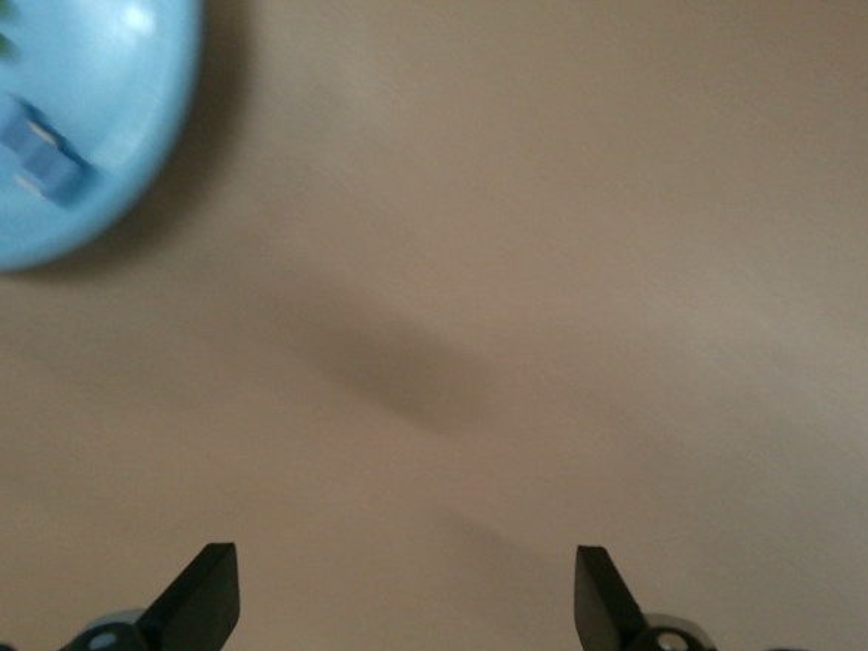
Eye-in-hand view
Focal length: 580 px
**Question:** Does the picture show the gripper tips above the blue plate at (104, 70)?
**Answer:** No.

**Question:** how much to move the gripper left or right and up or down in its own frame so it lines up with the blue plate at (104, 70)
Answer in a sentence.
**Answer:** To center the blue plate at (104, 70) on the tool axis, the gripper moves 12.1 centimetres left and 16.9 centimetres up.

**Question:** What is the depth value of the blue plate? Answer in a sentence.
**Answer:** Seen from the camera, the blue plate lies at a depth of 22.0 centimetres.

